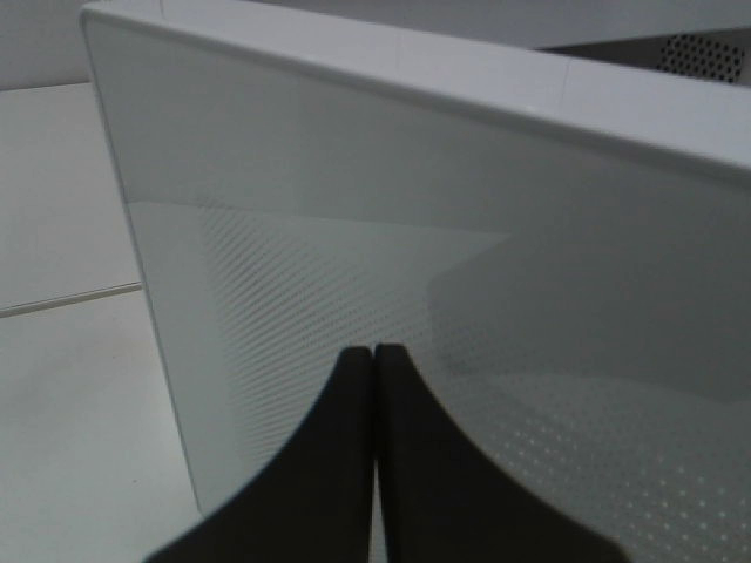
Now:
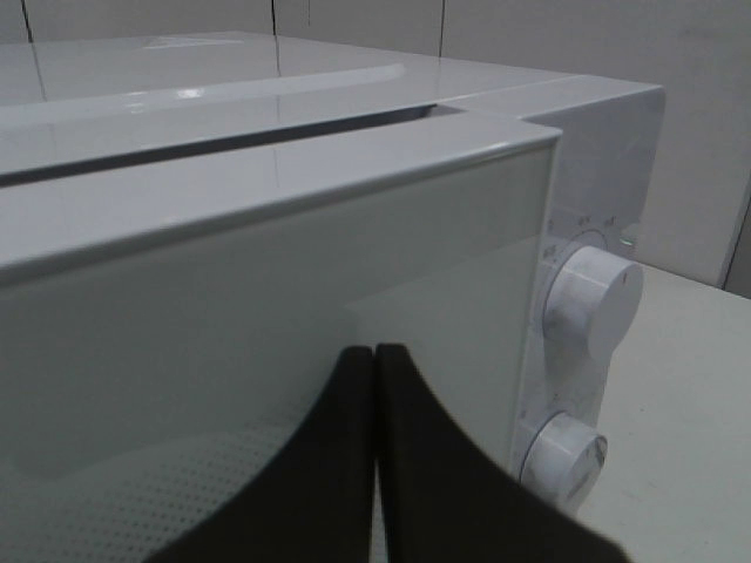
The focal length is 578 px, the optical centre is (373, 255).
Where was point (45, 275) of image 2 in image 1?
out of view
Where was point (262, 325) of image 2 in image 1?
out of view
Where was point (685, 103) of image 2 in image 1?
out of view
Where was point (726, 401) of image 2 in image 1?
out of view
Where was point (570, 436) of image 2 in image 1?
out of view
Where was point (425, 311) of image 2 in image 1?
out of view
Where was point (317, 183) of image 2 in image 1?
out of view
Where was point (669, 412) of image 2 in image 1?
out of view
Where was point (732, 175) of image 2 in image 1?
out of view
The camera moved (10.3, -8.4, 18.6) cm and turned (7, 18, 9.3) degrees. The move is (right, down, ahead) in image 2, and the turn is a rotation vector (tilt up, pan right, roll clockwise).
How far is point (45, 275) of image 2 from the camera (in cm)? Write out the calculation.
Same point in image 1: out of view, so can't triangulate
Depth by eye ~ 7.9 cm
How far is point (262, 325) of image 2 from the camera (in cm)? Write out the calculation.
Same point in image 1: out of view, so can't triangulate
Depth by eye ~ 10.5 cm
